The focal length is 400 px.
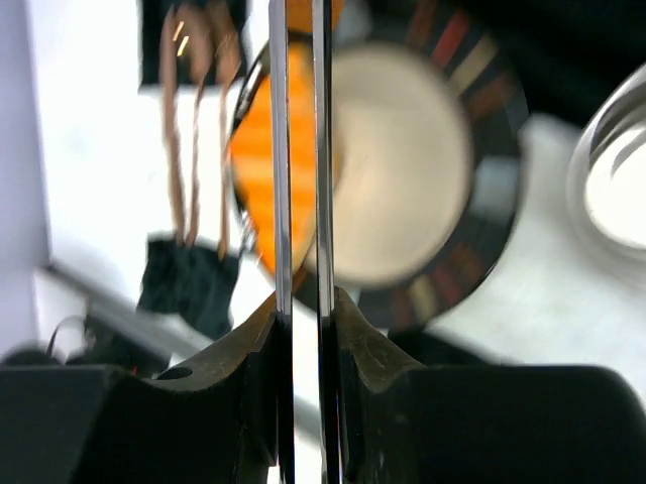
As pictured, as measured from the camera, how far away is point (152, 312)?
0.450 m

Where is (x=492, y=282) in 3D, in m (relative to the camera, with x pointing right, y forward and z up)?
(0.099, 0.237, -0.023)

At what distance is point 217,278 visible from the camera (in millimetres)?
389

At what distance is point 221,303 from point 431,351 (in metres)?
0.210

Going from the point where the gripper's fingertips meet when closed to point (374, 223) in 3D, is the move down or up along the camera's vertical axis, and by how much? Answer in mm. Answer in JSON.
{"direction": "up", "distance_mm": 34}

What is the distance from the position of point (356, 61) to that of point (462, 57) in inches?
2.87

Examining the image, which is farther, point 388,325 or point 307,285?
point 307,285

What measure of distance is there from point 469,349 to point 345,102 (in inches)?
7.15

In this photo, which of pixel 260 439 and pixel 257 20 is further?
pixel 257 20

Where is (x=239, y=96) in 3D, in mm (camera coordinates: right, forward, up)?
(-71, 330, 123)

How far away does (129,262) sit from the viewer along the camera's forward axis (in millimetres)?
504

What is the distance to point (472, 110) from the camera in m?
0.213

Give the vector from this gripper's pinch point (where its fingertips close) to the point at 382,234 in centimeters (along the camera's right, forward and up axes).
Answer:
(4.4, 12.0, 2.6)

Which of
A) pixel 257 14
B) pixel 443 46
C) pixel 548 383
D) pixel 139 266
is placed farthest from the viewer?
pixel 139 266

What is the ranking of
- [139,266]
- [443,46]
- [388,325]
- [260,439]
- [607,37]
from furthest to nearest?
[139,266] > [388,325] > [443,46] > [607,37] > [260,439]

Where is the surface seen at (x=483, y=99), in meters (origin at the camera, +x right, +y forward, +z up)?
(0.083, 0.206, 0.076)

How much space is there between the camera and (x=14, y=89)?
0.595 metres

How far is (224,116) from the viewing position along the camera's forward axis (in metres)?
0.345

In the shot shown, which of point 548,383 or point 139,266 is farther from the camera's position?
point 139,266

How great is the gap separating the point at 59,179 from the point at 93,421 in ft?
2.205

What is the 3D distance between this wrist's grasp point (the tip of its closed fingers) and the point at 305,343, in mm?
197

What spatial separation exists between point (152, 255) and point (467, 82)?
0.368 metres

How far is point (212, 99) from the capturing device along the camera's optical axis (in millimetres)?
351

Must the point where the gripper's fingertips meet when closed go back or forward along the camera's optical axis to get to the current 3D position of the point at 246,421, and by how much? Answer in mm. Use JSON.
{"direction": "back", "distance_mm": 67}

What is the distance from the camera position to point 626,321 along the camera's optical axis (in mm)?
197

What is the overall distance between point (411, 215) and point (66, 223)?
0.561 metres

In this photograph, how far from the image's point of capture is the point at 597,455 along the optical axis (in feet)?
0.095
